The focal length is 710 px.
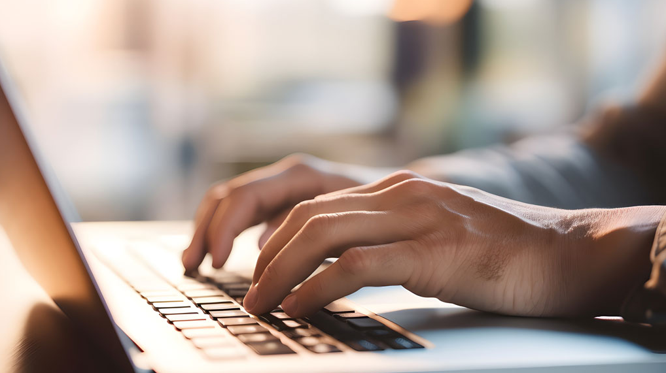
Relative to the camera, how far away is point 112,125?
12.2 ft

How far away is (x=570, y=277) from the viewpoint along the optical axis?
39cm

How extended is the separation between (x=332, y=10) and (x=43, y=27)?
152 centimetres

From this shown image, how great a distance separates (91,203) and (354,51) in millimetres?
1666

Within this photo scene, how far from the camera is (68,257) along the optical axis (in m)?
0.30

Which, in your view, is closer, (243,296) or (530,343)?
(530,343)

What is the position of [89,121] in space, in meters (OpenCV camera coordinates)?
(-1.26, -0.33, 3.66)

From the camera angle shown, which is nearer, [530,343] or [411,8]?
[530,343]

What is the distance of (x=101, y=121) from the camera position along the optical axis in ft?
12.1

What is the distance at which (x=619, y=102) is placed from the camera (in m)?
0.99

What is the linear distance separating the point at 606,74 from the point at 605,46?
0.17 m

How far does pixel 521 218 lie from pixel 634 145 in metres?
0.61

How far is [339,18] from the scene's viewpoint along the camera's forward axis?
4.01m

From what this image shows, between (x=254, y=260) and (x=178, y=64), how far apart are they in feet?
10.8

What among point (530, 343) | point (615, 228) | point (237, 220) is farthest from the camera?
point (237, 220)

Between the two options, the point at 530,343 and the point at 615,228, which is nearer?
the point at 530,343

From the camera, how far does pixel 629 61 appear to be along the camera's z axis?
4324 mm

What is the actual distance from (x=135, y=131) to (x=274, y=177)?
10.5ft

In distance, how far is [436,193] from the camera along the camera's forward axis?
1.42 ft

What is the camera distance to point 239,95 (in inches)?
155

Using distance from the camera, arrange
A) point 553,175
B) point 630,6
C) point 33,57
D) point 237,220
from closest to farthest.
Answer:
point 237,220, point 553,175, point 33,57, point 630,6

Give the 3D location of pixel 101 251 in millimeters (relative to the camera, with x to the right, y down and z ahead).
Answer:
(-239, 67, 727)

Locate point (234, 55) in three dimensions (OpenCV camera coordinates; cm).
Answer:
(-54, -71, 389)
